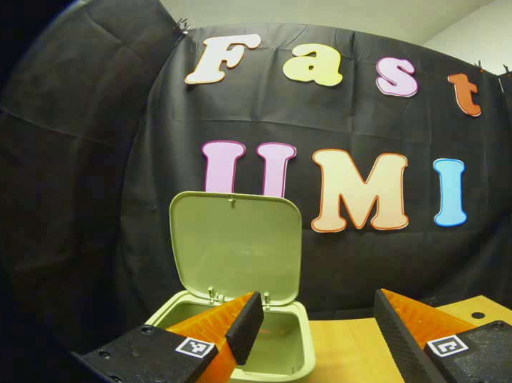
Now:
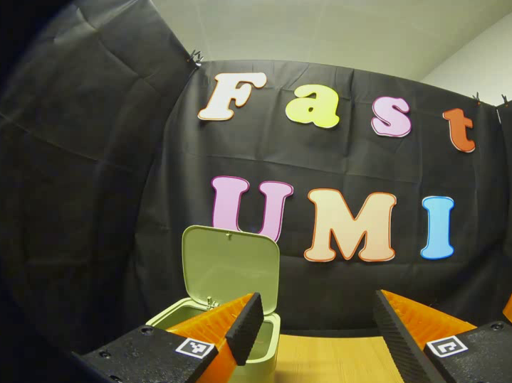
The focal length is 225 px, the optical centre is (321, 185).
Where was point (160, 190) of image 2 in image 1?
[146, 164]
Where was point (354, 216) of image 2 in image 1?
[365, 179]
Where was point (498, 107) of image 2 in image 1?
[500, 76]
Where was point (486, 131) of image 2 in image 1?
[490, 97]
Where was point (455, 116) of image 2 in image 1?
[460, 81]
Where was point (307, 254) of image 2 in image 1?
[315, 224]
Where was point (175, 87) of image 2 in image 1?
[160, 54]
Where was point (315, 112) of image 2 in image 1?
[315, 70]
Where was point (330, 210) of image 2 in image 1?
[338, 173]
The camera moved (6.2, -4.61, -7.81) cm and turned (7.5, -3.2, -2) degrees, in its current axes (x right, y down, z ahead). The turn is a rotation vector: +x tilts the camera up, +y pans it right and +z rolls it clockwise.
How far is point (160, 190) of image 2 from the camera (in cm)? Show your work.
Match in image 1: (146, 164)
Lens distortion: too large to triangulate
Depth by eye: about 72.6 cm
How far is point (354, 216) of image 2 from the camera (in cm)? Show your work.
Match in image 1: (365, 179)
Lens distortion: small
Corrected for the turn = (365, 179) rotated by (-7.5, 3.2, 2) degrees = (378, 210)
Disparity in x = 378 - 354 = 24 px
Pixels from centre = 378 - 321 = 57 px
Depth = (focal length * move right - pixels from centre * move ahead) / disparity = (225 * 6.2 - 57 * (-7.81)) / 24 = (1395 - (-445.17)) / 24 = 1840.17 / 24 = 76.7 cm
